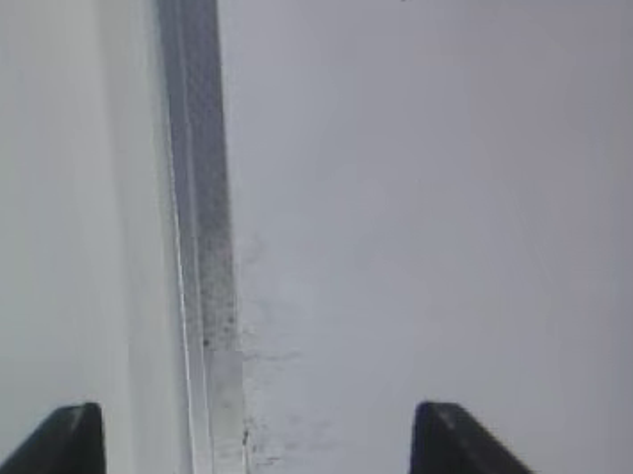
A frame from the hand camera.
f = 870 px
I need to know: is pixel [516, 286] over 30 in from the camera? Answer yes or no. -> no
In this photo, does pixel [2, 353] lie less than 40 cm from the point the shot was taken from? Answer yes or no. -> yes
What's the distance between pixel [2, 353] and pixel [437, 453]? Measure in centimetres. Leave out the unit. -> 18.5
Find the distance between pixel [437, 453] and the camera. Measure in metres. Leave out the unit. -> 0.105
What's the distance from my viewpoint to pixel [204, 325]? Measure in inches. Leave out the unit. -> 10.3
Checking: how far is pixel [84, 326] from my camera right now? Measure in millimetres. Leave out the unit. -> 260
